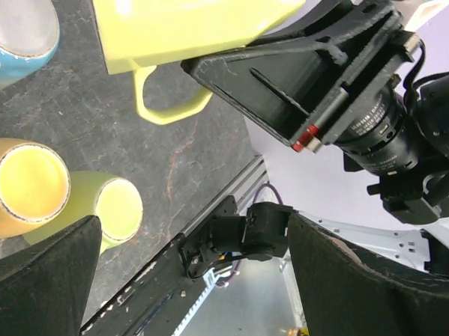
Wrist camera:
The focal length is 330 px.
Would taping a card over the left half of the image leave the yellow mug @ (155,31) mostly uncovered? no
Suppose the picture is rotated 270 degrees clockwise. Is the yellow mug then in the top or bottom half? bottom
